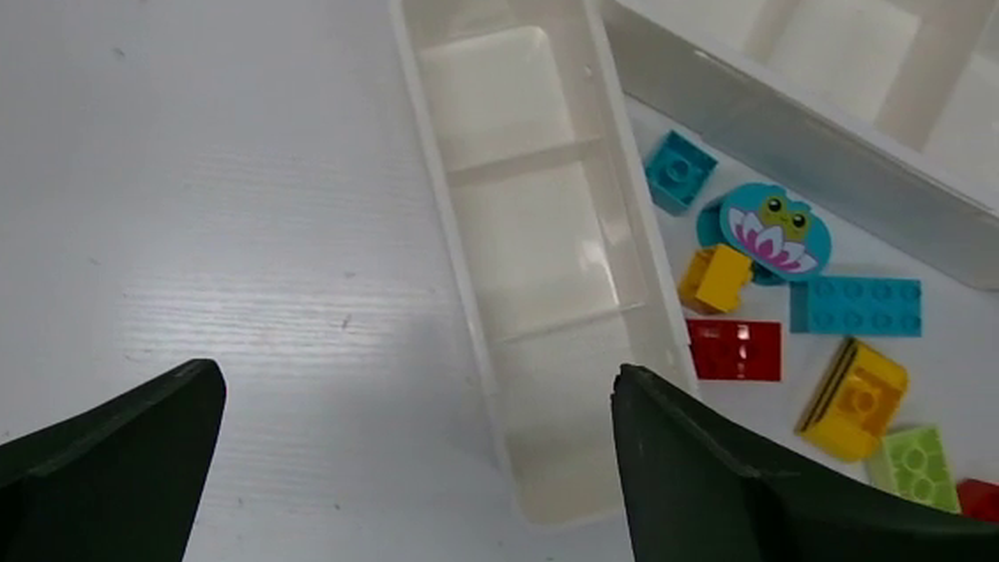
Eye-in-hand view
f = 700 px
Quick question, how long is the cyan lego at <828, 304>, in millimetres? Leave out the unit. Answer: 67
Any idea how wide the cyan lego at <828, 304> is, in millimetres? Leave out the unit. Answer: 31
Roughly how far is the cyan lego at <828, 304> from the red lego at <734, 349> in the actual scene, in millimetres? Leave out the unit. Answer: 59
